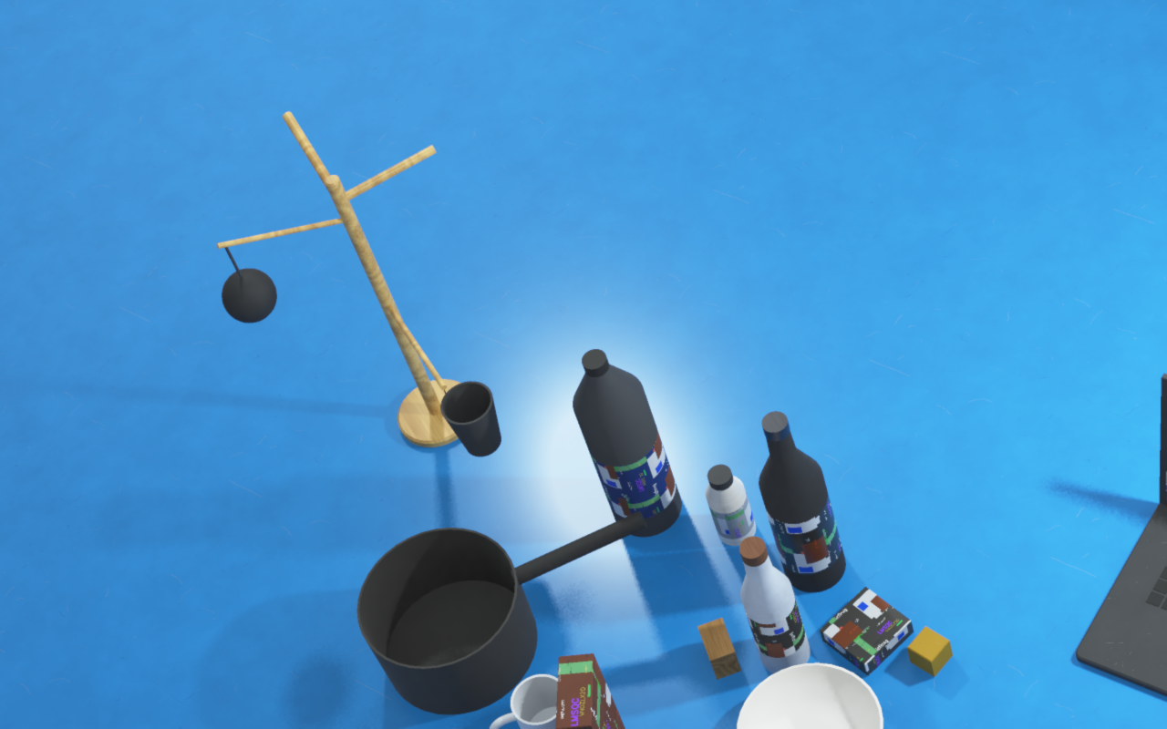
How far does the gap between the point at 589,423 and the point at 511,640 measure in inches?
10.93

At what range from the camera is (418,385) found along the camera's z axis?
129.87 inches

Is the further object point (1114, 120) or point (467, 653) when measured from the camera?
point (1114, 120)

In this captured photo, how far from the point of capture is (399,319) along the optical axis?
314.8 centimetres

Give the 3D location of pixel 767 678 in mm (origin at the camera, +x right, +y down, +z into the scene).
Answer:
(215, 367, 2960)

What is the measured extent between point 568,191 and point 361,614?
780 mm

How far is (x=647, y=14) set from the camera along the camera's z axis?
12.283 feet

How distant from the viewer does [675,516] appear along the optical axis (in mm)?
3167

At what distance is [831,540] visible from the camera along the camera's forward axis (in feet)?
9.858

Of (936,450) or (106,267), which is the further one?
(106,267)

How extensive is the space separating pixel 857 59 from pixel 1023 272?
0.470 m

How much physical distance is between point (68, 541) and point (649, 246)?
0.878 m

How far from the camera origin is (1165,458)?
2.958 m

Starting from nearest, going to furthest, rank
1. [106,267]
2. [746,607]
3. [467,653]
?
[746,607] → [467,653] → [106,267]

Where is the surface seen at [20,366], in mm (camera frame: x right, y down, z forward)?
(-799, 3, 3591)

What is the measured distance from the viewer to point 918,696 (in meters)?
2.944

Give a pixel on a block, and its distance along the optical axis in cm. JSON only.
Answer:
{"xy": [719, 648], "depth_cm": 299.3}

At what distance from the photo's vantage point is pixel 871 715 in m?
2.916
